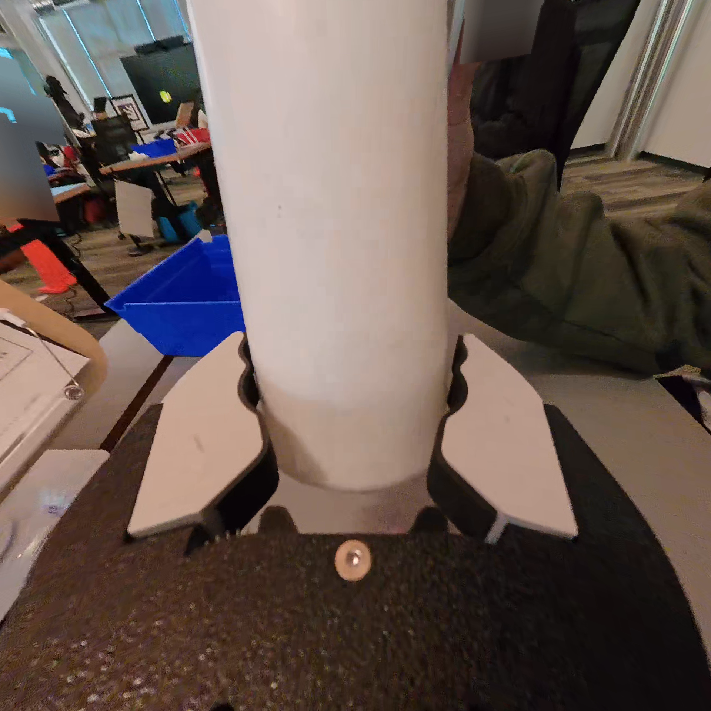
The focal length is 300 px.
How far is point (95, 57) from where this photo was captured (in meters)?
4.761

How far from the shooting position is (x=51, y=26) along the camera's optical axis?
14.786 feet

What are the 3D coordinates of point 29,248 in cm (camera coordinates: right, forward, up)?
(-261.4, 239.4, 86.0)

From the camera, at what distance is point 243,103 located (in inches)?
2.69

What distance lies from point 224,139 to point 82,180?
5400 millimetres

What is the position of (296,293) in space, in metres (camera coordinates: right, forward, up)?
(-0.016, 0.080, 0.017)

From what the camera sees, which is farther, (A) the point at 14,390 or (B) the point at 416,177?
(A) the point at 14,390

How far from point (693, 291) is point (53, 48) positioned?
805.8 cm

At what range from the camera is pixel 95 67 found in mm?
4813

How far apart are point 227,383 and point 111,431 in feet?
1.243

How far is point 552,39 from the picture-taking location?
738mm

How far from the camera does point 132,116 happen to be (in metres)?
3.266

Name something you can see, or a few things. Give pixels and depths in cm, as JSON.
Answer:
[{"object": "white bottle", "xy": [338, 238], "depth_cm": 7.4}, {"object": "table", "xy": [600, 419], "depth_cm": 27.4}, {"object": "blue bin", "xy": [184, 304], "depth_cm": 35.5}]

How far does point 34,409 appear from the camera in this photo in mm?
235

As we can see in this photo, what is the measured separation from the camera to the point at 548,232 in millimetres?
230

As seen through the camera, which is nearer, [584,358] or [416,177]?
[416,177]

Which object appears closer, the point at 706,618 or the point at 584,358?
the point at 706,618

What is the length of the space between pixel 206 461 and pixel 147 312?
0.397 metres
